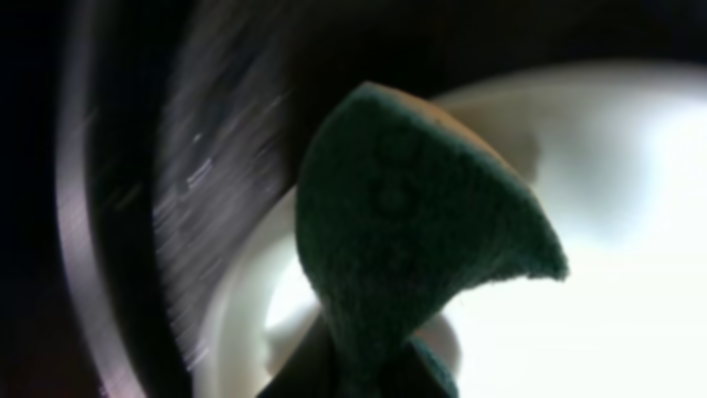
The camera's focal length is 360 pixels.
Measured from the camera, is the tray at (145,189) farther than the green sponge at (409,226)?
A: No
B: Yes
B
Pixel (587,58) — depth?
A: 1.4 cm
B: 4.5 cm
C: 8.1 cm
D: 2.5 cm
C
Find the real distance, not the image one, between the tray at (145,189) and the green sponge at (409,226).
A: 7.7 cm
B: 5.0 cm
A
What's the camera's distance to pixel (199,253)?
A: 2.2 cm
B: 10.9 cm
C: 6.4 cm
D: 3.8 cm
B
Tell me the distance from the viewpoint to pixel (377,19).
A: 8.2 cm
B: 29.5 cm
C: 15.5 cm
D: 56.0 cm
A
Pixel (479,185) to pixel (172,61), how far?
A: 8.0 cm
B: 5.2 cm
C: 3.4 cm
A
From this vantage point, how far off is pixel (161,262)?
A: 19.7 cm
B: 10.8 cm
B
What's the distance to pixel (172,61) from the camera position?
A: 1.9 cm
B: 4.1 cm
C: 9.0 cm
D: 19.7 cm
C
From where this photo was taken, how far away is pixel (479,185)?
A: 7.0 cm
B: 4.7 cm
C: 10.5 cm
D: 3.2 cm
A
